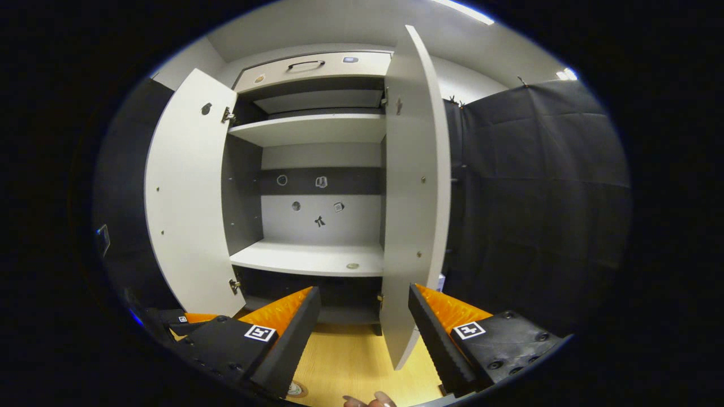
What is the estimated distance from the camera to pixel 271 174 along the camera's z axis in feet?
2.096

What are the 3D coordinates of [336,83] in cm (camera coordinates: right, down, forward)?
(-8.1, -43.1, 42.2)

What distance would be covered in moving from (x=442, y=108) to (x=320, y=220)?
0.600 metres

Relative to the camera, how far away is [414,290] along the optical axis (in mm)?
129

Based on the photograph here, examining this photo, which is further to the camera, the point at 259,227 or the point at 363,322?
the point at 259,227

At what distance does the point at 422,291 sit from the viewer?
12.6 cm

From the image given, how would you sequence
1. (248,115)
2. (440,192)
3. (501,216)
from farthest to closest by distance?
(501,216) > (248,115) > (440,192)

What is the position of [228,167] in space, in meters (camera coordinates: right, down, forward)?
(-0.408, -0.142, 0.421)

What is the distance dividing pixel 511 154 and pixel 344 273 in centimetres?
101.9

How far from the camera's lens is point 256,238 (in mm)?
606

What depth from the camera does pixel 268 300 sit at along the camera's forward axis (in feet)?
1.701

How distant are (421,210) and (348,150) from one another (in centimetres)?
52.2

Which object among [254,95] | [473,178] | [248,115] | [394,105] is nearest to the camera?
[394,105]

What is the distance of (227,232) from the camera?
0.430 metres

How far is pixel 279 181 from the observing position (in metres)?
0.644

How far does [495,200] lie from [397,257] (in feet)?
2.752

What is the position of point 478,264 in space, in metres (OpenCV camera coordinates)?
(0.689, 0.380, 0.869)

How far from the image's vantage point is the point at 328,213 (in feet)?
2.197

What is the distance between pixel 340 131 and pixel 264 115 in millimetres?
391

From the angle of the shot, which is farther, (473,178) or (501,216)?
(473,178)

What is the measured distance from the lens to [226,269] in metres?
0.390

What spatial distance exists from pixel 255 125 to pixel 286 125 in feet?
0.312

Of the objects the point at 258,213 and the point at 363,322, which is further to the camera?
the point at 258,213
